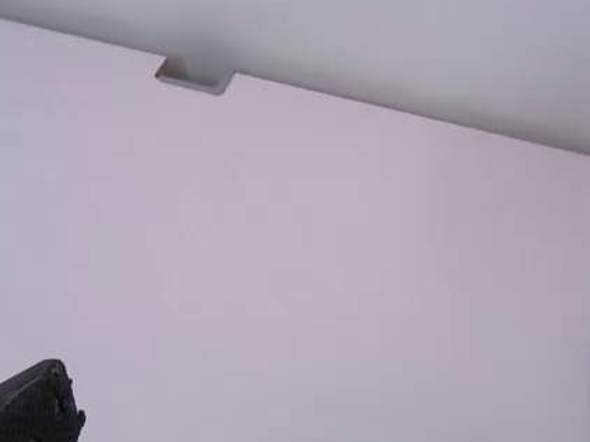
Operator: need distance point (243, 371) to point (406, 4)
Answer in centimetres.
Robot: 29.0 cm
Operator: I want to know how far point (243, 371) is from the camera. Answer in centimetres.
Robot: 33.9 cm
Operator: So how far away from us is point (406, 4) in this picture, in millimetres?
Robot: 409 mm
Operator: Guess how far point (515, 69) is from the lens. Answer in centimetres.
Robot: 42.2 cm
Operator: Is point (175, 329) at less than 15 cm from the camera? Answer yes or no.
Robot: no
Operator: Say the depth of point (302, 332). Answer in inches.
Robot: 13.9 in
